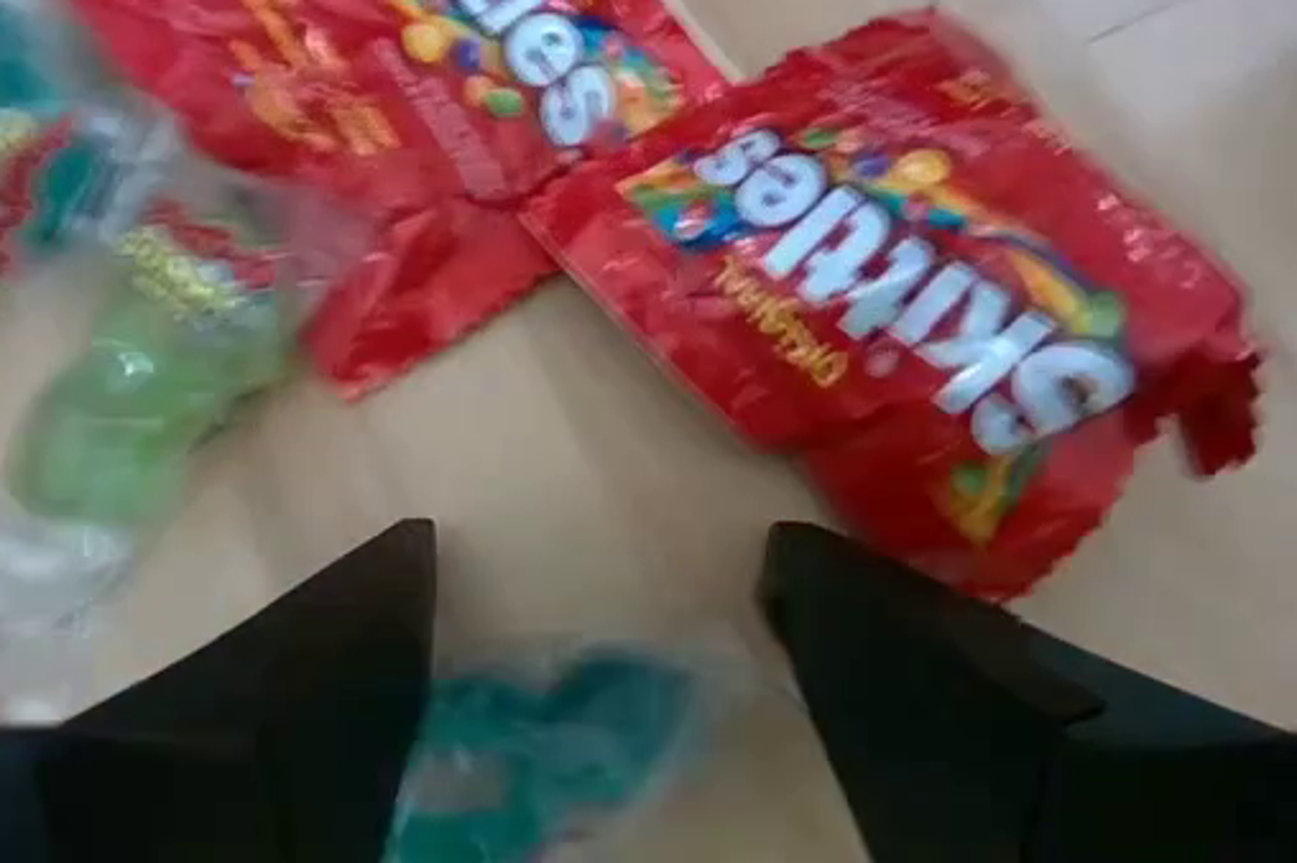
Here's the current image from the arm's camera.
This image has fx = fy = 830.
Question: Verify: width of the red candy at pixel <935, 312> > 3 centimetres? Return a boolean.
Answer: True

